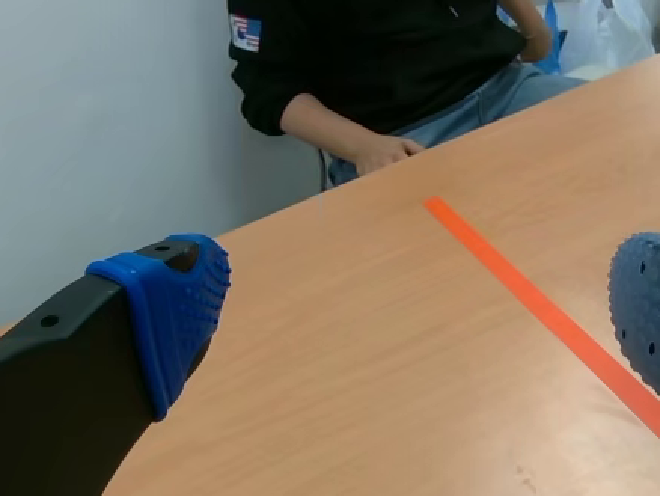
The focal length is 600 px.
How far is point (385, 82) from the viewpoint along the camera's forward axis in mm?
952

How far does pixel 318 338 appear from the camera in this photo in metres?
0.495

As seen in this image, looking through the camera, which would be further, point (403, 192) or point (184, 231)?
point (184, 231)

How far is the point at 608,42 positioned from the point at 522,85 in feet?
3.200

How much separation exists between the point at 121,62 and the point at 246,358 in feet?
1.964

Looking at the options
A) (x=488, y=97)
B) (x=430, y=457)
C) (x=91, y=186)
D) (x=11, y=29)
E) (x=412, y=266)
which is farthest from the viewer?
(x=488, y=97)

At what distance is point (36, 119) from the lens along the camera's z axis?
0.843 m

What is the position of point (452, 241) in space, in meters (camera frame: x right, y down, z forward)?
(0.115, -0.006, 0.548)

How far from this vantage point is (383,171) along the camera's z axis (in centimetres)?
67.5

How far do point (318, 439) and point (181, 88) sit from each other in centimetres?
72.9

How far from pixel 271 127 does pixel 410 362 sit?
0.650 metres

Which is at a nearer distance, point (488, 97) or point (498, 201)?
point (498, 201)

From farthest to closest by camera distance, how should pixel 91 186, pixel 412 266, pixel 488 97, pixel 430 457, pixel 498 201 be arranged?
pixel 488 97 → pixel 91 186 → pixel 498 201 → pixel 412 266 → pixel 430 457

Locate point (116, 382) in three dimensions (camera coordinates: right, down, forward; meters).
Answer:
(-0.033, 0.021, 0.094)

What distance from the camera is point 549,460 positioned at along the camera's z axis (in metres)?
0.363

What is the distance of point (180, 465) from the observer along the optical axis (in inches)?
17.09

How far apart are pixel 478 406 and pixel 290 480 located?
13.7cm

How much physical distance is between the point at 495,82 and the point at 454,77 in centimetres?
9.6

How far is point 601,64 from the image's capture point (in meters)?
1.817

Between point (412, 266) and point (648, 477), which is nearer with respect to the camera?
point (648, 477)

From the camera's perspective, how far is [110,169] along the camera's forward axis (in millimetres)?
940

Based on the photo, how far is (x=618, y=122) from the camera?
24.93 inches

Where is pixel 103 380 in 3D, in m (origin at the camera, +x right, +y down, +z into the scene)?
(-0.034, 0.020, 0.091)
